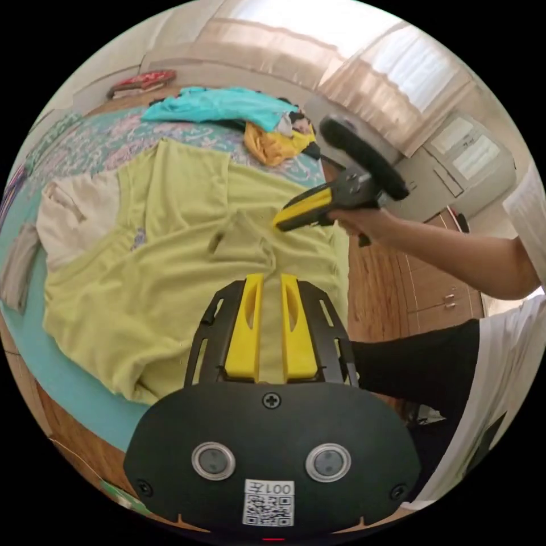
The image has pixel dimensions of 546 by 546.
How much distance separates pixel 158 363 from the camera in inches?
6.97

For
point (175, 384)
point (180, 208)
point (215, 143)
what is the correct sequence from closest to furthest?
point (175, 384) → point (180, 208) → point (215, 143)

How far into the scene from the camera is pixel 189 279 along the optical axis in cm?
22.4

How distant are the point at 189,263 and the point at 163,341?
129mm

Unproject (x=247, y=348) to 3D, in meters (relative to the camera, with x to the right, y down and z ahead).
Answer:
(-0.014, 0.033, 0.071)

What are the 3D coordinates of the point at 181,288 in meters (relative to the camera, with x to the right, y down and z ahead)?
(-0.143, 0.014, 0.218)

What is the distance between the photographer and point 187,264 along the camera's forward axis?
0.231 meters

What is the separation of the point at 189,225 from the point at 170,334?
0.624 feet

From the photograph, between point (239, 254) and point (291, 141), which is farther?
point (291, 141)

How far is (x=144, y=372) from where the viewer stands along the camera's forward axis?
0.162 m

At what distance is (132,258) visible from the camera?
0.206 meters

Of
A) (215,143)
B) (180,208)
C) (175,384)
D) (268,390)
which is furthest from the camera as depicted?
(215,143)

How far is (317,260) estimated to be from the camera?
32.3cm

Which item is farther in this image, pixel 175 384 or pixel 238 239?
pixel 238 239

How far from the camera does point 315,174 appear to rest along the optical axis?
508 millimetres

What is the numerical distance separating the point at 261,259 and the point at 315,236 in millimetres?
142

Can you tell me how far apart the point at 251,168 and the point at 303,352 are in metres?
0.464

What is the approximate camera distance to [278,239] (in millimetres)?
319

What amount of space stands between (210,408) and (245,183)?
42.6 centimetres

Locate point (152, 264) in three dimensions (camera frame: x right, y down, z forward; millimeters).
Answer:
(-202, -24, 216)

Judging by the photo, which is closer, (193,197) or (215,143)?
(193,197)

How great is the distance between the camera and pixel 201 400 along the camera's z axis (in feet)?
0.144

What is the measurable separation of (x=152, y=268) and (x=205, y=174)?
0.847 ft
